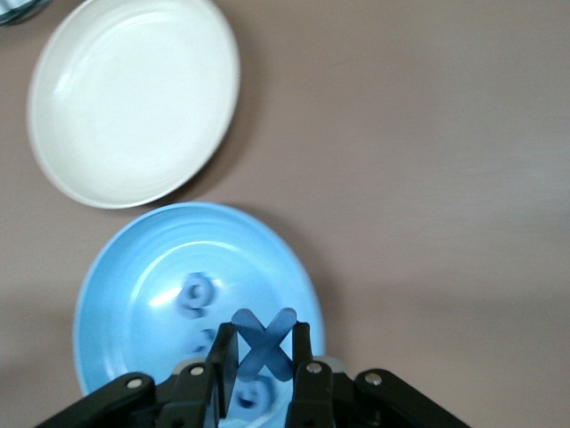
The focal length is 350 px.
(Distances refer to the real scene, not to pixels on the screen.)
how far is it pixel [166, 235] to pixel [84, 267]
approx. 98 mm
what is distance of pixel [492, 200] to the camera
approx. 236 mm
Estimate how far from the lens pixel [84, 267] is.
approx. 311 mm
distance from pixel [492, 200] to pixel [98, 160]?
approx. 325 mm
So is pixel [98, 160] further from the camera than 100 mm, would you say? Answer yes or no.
yes
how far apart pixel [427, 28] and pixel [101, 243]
approx. 324 mm
